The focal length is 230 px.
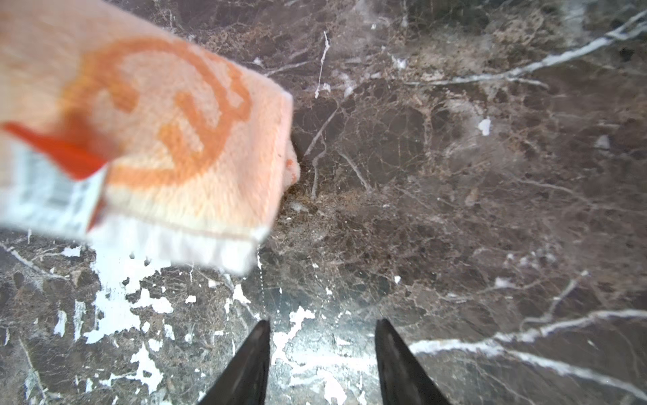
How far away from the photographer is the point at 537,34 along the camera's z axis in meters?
0.159

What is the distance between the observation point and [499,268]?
0.152m

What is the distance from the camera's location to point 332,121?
0.186 m

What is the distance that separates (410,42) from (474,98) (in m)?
0.064

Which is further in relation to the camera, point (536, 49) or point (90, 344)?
point (90, 344)

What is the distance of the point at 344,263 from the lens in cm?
17.4

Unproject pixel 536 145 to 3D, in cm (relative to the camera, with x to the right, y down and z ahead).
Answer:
(14.6, -3.6, 15.3)

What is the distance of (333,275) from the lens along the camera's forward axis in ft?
0.575

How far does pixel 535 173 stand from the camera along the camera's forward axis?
0.152 meters

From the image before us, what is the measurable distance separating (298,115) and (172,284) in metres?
0.181

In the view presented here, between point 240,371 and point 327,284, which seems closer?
point 240,371

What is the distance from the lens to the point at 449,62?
0.558 feet

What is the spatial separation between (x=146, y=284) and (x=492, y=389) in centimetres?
28.7

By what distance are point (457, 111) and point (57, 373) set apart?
16.97 inches

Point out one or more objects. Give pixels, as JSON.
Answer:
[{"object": "towel", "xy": [157, 122]}]

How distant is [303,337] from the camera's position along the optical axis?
0.578 feet

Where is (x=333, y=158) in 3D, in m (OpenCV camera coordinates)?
(0.010, -0.033, 0.183)
